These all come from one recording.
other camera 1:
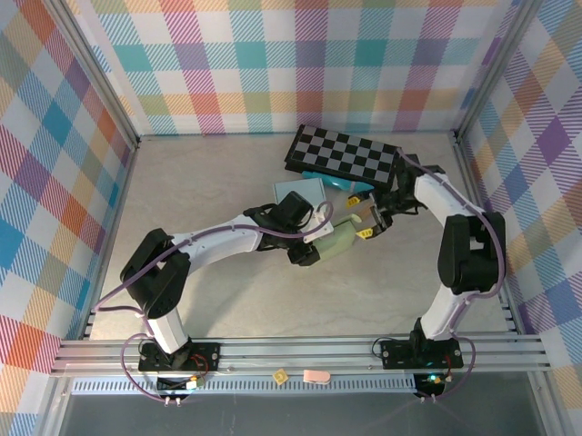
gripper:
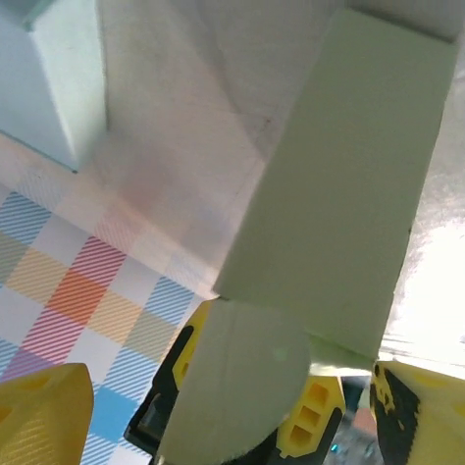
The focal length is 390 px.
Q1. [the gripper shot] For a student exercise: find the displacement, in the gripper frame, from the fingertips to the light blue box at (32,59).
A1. left: 8.3 centimetres, up: 6.8 centimetres and forward: 11.2 centimetres

